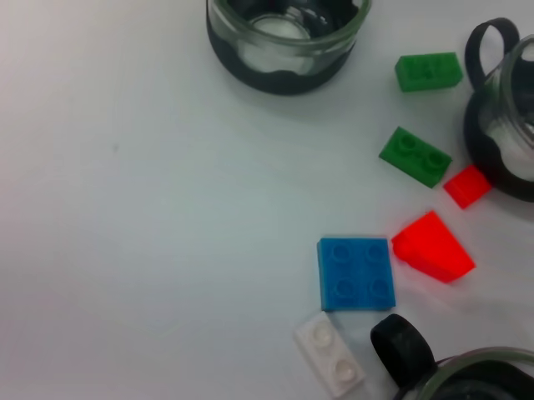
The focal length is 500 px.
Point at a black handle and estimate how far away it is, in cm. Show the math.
Location: (400, 347)
Edge pixels: (383, 320), (421, 378)
Apparent size = sqrt((421 - 383)**2 + (378 - 320)**2) = 69 px
True size ~ 2.6 cm
Depth = focal length * true size / apparent size = 500 * 2.6 / 69 = 18.8 cm
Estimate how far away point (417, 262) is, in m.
0.230
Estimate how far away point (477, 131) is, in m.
0.242
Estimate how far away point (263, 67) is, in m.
0.233
